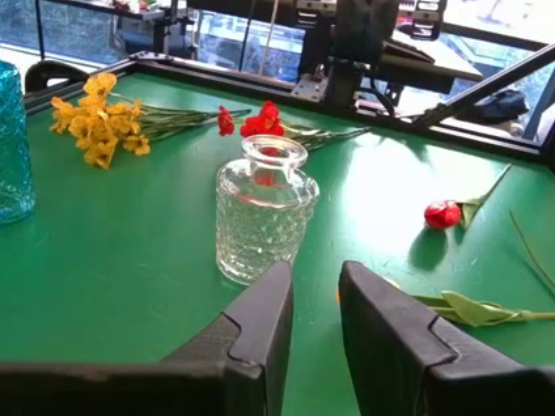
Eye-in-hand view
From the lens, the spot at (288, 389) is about 25.2 cm away.
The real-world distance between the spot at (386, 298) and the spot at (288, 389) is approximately 19.3 cm.
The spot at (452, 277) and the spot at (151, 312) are 25.9 cm apart.
